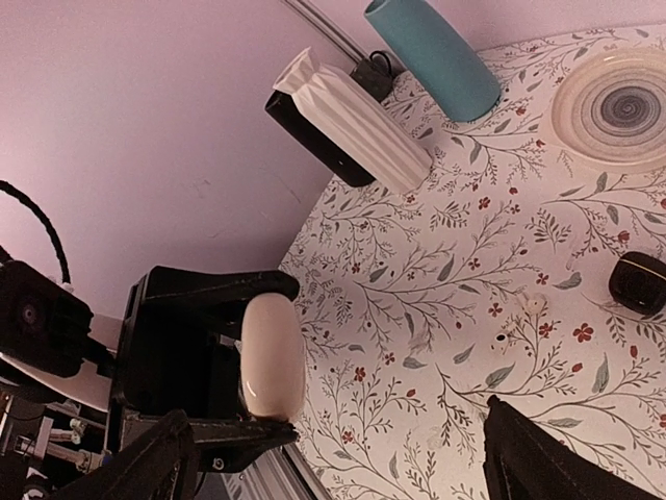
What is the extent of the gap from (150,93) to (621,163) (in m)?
0.738

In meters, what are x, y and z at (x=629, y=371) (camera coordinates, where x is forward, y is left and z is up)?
(0.191, -0.221, -0.092)

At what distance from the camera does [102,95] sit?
0.535 metres

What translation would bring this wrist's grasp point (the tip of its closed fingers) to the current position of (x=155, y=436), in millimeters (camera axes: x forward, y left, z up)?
(-20, 47, 5)

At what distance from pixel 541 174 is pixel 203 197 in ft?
1.956

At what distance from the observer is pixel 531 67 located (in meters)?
0.424

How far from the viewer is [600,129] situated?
287mm

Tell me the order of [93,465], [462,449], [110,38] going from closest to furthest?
[462,449] → [110,38] → [93,465]

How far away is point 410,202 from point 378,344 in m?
0.205

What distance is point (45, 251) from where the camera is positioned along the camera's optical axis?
53.5 centimetres

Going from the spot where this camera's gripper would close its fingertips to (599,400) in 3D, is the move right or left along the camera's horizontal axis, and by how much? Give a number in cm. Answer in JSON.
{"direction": "right", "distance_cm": 19.9}

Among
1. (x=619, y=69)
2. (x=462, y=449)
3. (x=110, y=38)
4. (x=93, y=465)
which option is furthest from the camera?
(x=93, y=465)

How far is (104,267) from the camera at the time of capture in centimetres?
60.1

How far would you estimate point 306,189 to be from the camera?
0.782 m

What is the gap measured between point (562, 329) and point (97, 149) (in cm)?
75.5

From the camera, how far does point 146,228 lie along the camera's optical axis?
63.2cm

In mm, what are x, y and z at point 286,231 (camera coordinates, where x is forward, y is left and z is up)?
(779, 105, 36)

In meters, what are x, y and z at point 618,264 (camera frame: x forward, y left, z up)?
(0.221, -0.227, -0.013)

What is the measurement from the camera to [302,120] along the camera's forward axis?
0.509 metres

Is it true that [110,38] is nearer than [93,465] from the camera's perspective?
Yes

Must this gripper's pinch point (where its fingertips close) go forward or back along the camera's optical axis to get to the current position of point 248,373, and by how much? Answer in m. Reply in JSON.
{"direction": "forward", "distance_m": 0.027}

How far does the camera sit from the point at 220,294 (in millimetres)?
152

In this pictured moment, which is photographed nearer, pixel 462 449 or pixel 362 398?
pixel 462 449

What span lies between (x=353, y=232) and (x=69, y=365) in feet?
1.570

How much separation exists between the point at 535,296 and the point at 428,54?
0.318 m

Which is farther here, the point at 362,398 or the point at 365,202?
the point at 365,202

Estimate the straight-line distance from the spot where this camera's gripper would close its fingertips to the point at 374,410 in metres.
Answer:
0.297
